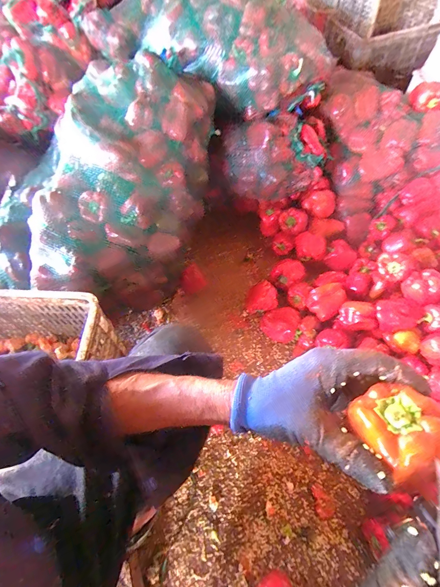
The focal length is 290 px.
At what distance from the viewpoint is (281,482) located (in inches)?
27.87

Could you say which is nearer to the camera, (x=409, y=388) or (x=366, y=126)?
(x=409, y=388)

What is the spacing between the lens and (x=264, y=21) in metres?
0.884

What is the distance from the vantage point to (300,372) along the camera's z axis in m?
0.272

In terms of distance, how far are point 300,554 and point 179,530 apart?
0.897ft

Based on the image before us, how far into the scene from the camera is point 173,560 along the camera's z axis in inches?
25.11

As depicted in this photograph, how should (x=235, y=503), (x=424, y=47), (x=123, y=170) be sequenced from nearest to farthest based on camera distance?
(x=235, y=503) → (x=123, y=170) → (x=424, y=47)

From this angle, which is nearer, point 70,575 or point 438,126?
point 70,575

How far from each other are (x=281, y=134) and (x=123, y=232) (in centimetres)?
60.8

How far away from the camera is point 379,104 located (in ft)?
3.458

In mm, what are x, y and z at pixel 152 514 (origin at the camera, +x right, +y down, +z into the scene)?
(-138, 451, 591)

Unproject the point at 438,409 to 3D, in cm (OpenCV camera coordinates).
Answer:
(16.9, 9.0, 22.3)

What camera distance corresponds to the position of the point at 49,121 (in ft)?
3.493

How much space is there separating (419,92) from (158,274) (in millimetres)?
1113

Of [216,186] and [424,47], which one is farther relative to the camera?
[424,47]

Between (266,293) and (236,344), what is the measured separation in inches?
7.37

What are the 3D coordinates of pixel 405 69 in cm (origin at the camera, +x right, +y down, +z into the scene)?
(96.2, -115.7, 149.1)

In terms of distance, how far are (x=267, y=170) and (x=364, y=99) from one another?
1.608ft

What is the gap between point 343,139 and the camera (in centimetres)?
104.4

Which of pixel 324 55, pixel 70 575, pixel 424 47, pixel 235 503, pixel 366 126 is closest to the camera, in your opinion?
pixel 70 575

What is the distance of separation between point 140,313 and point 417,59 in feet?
6.054

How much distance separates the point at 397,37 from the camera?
1.373 meters

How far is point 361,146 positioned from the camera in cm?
102.6
